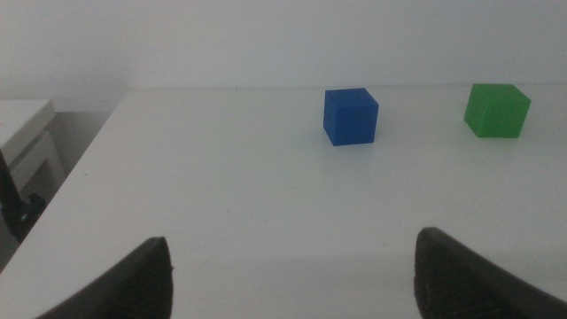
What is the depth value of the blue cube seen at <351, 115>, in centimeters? 46.2
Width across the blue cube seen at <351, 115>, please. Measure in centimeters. 6.4
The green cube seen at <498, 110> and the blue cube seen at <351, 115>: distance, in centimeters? 17.6
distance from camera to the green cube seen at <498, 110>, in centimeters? 47.6
